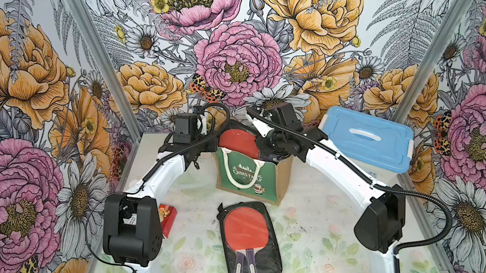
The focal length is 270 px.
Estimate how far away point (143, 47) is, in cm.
96.2
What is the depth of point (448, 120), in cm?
91.7
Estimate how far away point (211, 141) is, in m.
0.84
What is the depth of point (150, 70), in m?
1.03
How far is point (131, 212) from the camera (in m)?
0.53
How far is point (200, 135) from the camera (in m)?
0.80
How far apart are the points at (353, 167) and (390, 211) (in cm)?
12.5
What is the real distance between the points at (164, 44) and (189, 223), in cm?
65.1
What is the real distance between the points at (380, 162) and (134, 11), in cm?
96.2
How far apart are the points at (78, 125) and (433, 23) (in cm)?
122.9
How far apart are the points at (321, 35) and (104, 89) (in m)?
0.83
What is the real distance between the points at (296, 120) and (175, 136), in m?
0.33
